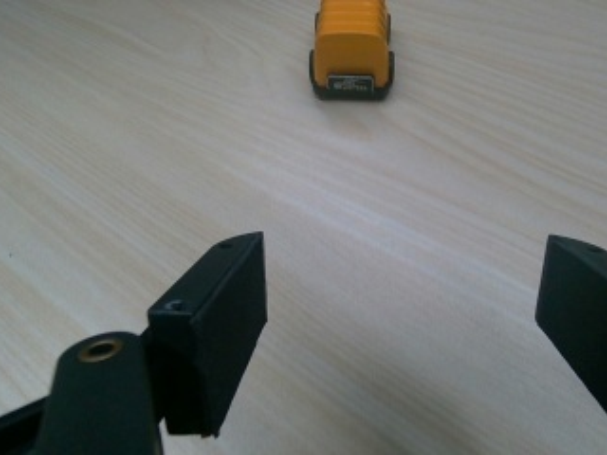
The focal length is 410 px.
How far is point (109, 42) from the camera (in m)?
0.22
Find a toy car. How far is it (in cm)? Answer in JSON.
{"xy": [353, 46], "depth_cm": 18.1}
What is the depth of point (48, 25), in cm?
23.2
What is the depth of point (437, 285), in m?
0.15
